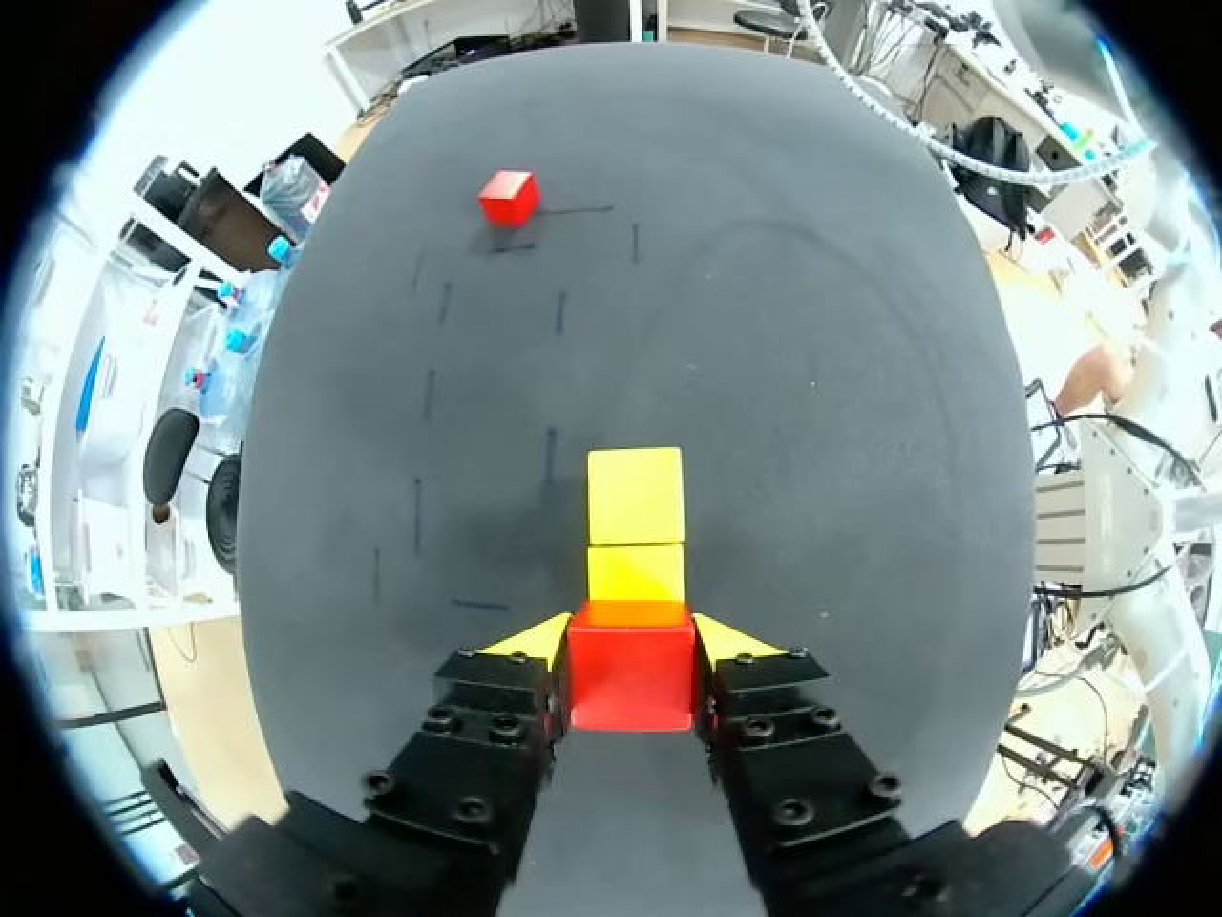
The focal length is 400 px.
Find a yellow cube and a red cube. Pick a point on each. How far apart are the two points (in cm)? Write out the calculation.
Yellow cube: pixel (634, 482), depth ≈ 12.9 cm
Red cube: pixel (510, 195), depth ≈ 21.8 cm
Difference across the image ≈ 20.5 cm
Depth difference = 21.8 − 12.9 = 8.9 cm
Total distance = √(difference across the image² + depth difference²) = √(20.5² + 8.9²) = 22.3 cm
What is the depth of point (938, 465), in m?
0.213
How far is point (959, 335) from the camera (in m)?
0.226
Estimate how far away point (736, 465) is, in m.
0.218
